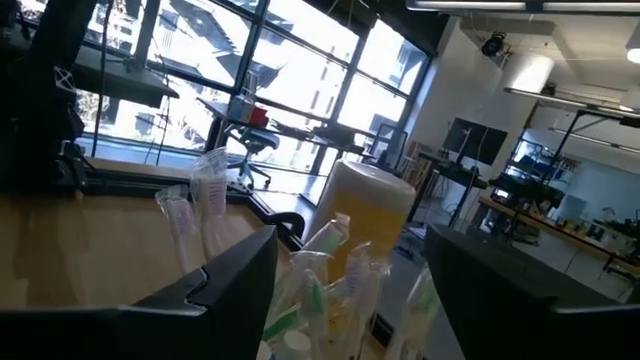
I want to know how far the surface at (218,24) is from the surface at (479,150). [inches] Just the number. 111.3
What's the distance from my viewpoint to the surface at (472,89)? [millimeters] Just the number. 4876
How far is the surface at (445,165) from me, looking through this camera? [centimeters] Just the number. 336.4
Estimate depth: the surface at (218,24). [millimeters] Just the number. 3212
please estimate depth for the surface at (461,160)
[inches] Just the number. 124.9
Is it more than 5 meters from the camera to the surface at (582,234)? no
